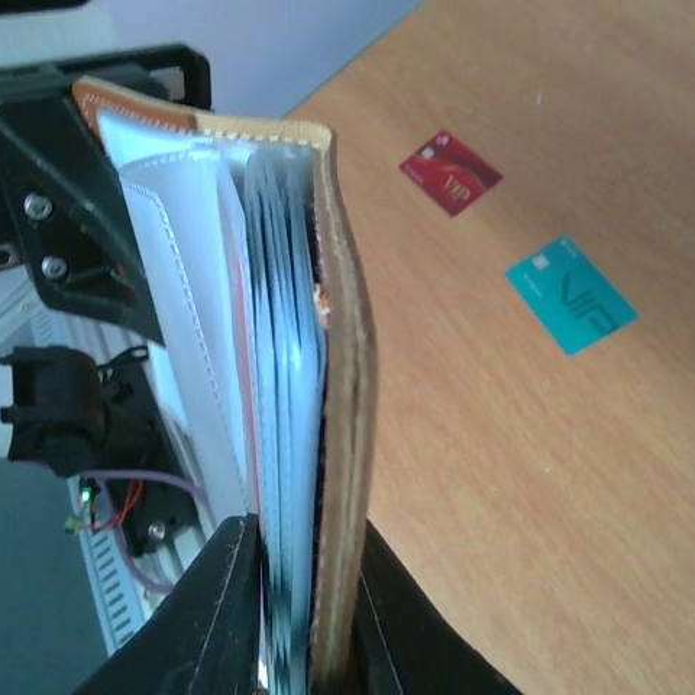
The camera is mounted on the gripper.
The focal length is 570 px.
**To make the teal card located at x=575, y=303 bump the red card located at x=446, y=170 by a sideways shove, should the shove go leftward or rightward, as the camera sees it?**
leftward

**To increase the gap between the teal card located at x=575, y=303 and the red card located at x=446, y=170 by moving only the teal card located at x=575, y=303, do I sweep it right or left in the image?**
right

